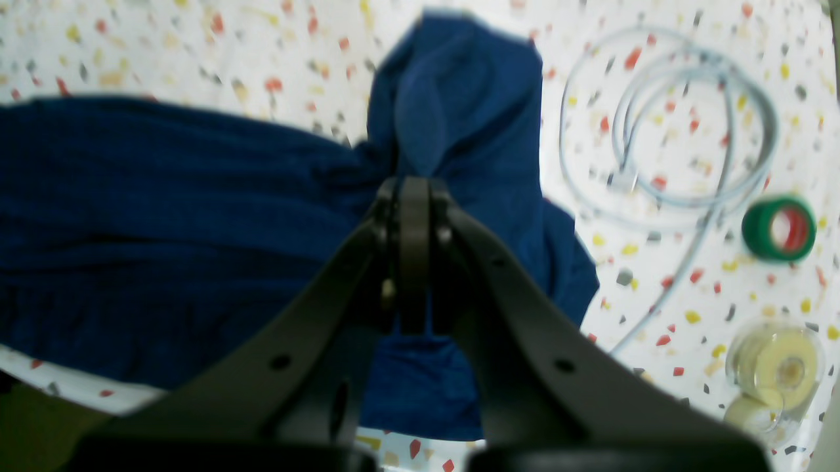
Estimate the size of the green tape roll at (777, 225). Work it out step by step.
Physical size ≈ 5.5 cm
Edges: (741, 229), (815, 229)
Size in the image = 815 − 741 = 74 px
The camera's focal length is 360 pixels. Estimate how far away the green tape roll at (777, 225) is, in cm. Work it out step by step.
Distance = focal length × physical size / size in the image = 360 × 5.5 / 74 = 26.8 cm
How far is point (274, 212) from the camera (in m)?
0.270
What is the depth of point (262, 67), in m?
0.284
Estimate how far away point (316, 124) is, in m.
0.282
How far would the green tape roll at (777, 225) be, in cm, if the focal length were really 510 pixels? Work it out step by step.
Distance = focal length × physical size / size in the image = 510 × 5.5 / 74 = 37.9 cm
